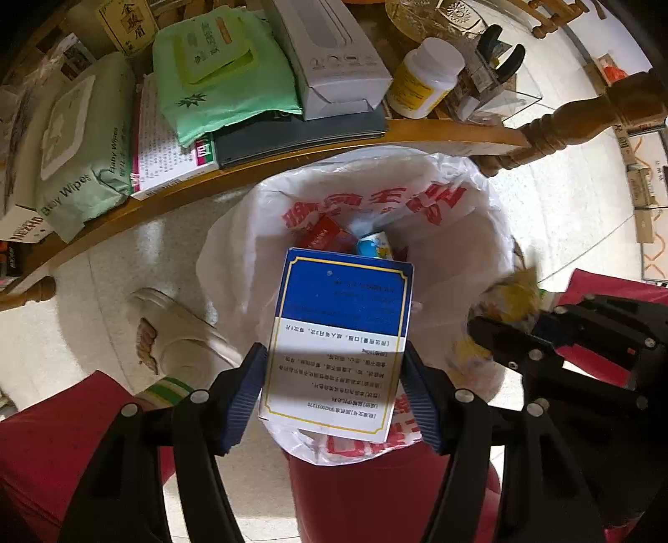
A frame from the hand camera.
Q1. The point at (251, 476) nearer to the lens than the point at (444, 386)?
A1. no

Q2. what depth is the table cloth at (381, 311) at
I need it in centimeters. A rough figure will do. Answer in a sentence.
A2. I don't see any table cloth in this image.

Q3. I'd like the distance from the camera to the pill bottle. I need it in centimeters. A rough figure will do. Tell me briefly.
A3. 15 centimetres from the camera.

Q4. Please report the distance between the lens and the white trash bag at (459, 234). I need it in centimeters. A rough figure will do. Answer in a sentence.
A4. The depth is 23 centimetres.

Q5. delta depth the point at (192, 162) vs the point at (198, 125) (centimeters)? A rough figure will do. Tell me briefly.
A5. Looks like 3 centimetres.

